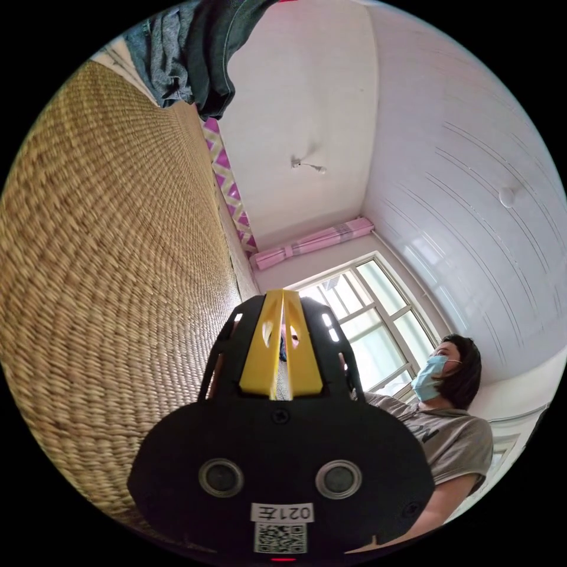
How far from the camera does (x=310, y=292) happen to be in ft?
8.258
